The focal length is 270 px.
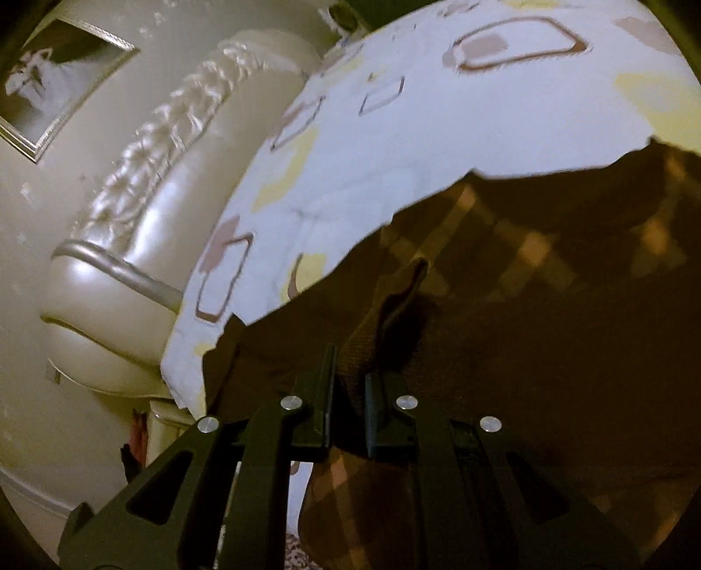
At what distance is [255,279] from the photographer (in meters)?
0.44

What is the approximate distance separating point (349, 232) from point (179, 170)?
2.692 ft

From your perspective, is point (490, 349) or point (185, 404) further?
point (185, 404)

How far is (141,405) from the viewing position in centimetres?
67.4

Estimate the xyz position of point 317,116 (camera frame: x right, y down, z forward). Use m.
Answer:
(-0.091, -0.459, 0.641)

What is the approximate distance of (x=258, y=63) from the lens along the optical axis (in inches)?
36.63

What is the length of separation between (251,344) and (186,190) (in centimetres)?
74.8

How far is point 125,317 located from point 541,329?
947 mm

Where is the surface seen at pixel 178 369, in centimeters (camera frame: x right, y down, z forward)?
(-42.6, 21.3, 55.0)

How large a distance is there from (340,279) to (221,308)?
0.34 metres

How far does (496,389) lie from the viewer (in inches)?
5.06

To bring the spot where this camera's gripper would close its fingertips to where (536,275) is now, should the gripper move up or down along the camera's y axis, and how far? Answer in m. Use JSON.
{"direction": "up", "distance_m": 0.042}

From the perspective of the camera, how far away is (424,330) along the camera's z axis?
6.94 inches

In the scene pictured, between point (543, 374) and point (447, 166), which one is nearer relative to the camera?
point (543, 374)

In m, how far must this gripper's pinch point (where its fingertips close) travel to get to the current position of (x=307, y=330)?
0.14

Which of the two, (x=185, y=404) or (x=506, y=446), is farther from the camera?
(x=185, y=404)

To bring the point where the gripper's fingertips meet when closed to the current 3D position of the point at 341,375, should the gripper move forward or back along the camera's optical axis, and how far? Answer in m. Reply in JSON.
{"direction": "back", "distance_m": 0.021}

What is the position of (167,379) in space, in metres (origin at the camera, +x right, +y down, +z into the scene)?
(-0.513, 0.268, 0.600)

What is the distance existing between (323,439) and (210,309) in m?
0.56

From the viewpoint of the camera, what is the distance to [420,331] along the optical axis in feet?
0.58

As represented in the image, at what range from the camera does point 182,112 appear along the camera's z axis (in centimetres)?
77.3

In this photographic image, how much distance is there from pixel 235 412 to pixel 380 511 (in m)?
0.23

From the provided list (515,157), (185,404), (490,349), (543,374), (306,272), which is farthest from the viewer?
(185,404)

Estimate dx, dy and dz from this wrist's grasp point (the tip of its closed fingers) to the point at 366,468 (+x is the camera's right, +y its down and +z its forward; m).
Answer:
(0.010, 0.093, 0.029)

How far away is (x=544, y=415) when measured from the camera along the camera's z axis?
103 mm

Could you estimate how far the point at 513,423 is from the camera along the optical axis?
0.11 meters

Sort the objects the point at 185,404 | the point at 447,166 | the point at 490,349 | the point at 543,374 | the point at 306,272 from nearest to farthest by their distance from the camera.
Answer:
the point at 543,374 < the point at 490,349 < the point at 447,166 < the point at 306,272 < the point at 185,404
